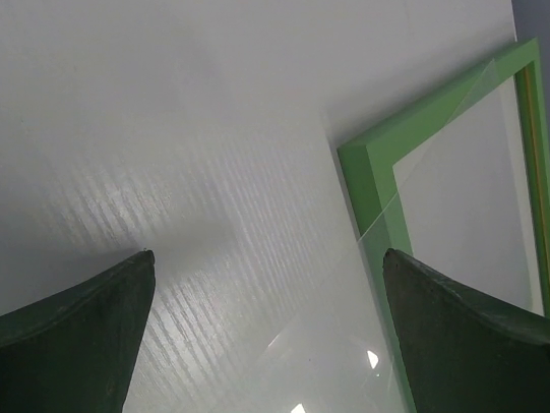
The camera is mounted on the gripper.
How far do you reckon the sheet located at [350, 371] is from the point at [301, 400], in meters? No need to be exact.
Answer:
approx. 0.04 m
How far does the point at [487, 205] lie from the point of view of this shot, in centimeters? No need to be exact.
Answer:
approx. 36 cm
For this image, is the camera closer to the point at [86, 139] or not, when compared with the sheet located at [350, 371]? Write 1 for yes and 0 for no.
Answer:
1
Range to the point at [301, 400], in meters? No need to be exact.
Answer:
approx. 0.19 m
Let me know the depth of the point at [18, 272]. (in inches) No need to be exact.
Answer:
approx. 4 in
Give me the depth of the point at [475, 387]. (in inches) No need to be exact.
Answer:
approx. 3 in
